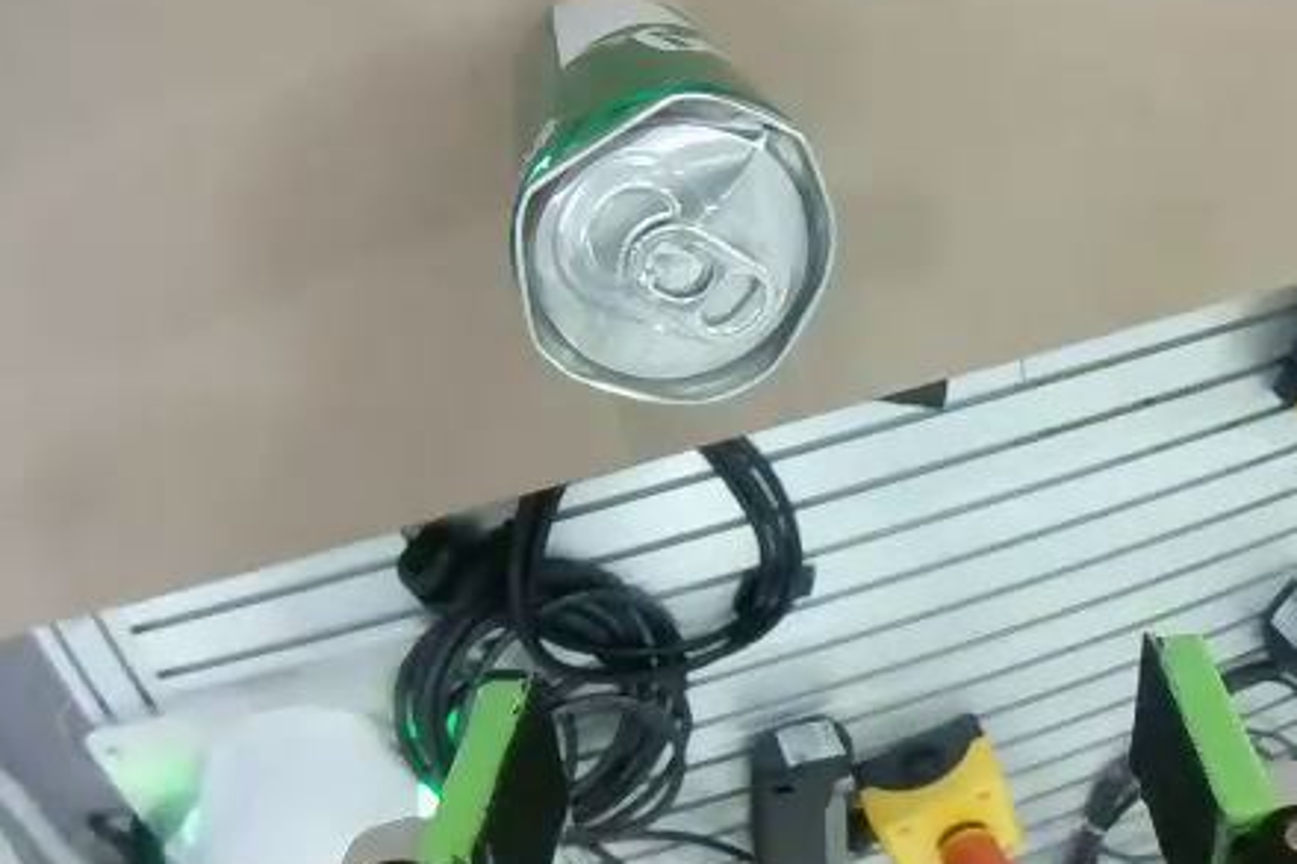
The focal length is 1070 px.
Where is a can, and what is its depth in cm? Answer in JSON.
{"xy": [670, 228], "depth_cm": 15.9}
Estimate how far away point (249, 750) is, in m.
0.469
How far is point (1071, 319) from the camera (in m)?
0.339
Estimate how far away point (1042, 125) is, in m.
0.307
